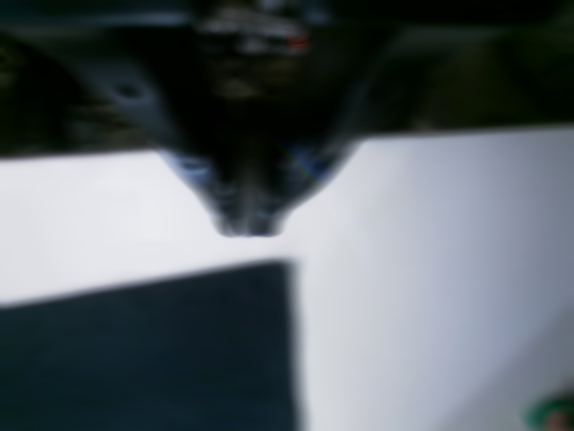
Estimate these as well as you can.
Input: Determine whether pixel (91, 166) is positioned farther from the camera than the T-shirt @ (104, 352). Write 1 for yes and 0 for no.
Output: 0
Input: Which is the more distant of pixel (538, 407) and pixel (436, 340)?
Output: As for pixel (538, 407) and pixel (436, 340), the farther away is pixel (538, 407).
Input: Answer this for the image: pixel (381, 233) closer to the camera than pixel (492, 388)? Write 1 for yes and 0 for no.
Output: 1
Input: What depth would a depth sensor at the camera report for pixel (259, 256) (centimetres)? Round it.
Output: Measured from the camera, pixel (259, 256) is 24 cm away.
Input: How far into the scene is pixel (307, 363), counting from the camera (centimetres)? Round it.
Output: Along the camera's viewing axis, pixel (307, 363) is 30 cm out.
